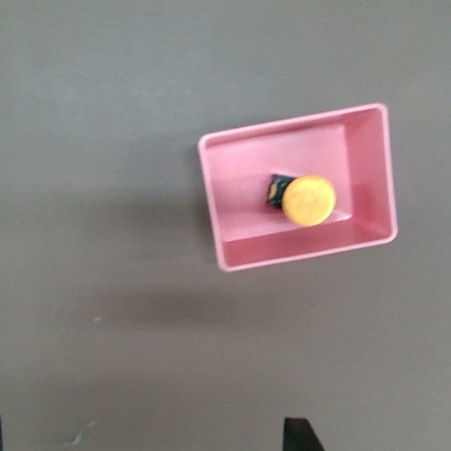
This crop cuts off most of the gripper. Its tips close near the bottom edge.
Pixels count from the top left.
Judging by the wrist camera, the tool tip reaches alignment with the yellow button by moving up.
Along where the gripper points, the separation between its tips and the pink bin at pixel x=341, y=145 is 28 cm.
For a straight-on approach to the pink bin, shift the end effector 16 cm to the right and 13 cm up.
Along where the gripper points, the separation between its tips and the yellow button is 21 cm.
